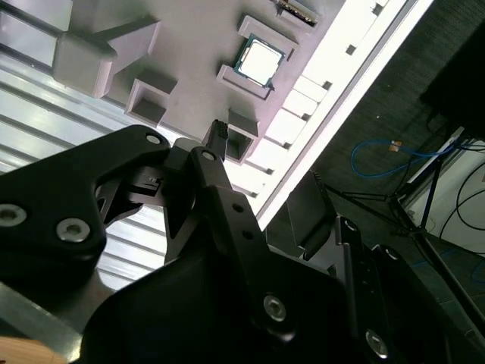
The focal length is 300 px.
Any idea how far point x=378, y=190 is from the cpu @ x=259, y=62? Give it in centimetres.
Roughly 131.5 centimetres.

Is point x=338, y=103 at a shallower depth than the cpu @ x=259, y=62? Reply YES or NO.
NO.

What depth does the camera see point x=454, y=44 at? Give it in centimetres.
Roughly 107.1 centimetres.

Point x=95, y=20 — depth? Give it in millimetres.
Roughly 277 millimetres.

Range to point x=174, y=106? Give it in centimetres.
Roughly 32.0 centimetres.

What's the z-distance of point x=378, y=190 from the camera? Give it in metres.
Roughly 1.423 metres.

